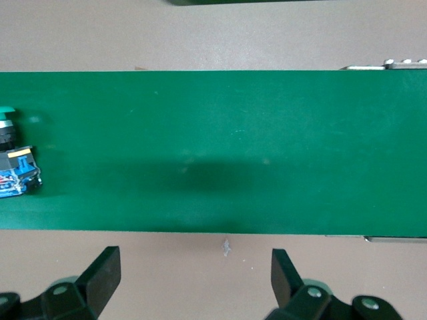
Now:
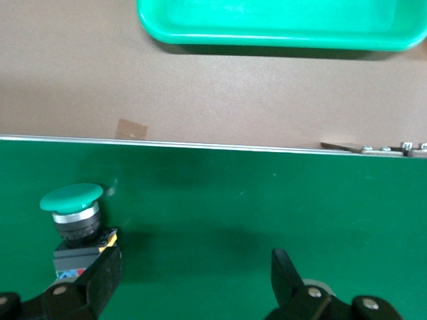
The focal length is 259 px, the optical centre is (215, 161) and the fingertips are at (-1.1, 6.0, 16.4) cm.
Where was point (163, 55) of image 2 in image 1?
[170, 7]
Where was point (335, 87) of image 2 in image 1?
[326, 25]
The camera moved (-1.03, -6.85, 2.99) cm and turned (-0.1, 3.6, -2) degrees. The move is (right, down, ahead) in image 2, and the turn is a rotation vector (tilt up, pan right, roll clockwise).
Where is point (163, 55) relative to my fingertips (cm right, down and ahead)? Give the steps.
Same point in image 1: (170, 7)
Lens distortion: small
Without the rotation = (170, 7) rotated by (0.1, -3.6, 2) degrees = (158, 3)
Shift in y = 3 - 55 = -52 px
Pixels from centre = 3 - 161 = -158 px
Depth = (focal length * move down - pixels from centre * move ahead) / shift = (259 * (-6.85) - (-158) * 2.99) / (-52) = (-1774.15 - (-472.42)) / (-52) = -1301.73 / (-52) = 25.0 cm
Right of the camera = (x - centre x) * depth / focal length = (163 - 215) * 25.0 / 259 = -5.0 cm
Down from the camera = (y - centre y) * depth / focal length = (55 - 161) * 25.0 / 259 = -10.2 cm
Offset = (right, down, depth) - fingertips = (-5.0, -10.2, 25.0) - (-1.1, 6.0, 16.4) = (-3.9, -16.2, 8.6) cm
Between the fingers? no
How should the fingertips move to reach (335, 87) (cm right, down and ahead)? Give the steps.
Same point in image 1: (326, 25)
Lens distortion: small
Without the rotation = (326, 25) rotated by (0.1, -3.6, 2) degrees = (312, 31)
Shift in y = 31 - 87 = -56 px
Pixels from centre = 31 - 161 = -130 px
Depth = (focal length * move down - pixels from centre * move ahead) / shift = (259 * (-6.85) - (-130) * 2.99) / (-56) = (-1774.15 - (-388.7)) / (-56) = -1385.45 / (-56) = 24.7 cm
Right of the camera = (x - centre x) * depth / focal length = (335 - 215) * 24.7 / 259 = 11.4 cm
Down from the camera = (y - centre y) * depth / focal length = (87 - 161) * 24.7 / 259 = -7.1 cm
Offset = (right, down, depth) - fingertips = (11.4, -7.1, 24.7) - (-1.1, 6.0, 16.4) = (12.5, -13.1, 8.3) cm
Between the fingers? no
